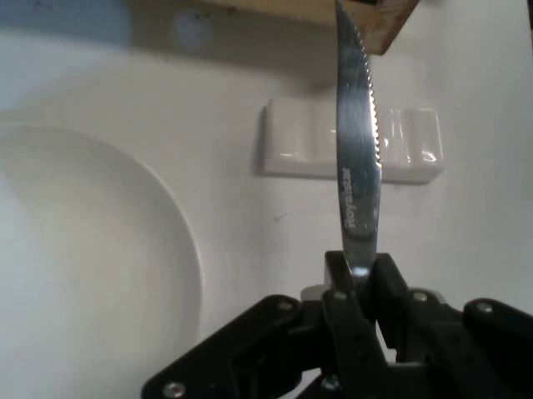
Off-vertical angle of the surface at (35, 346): 89°
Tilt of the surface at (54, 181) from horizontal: 22°
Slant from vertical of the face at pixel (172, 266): 57°
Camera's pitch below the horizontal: 76°
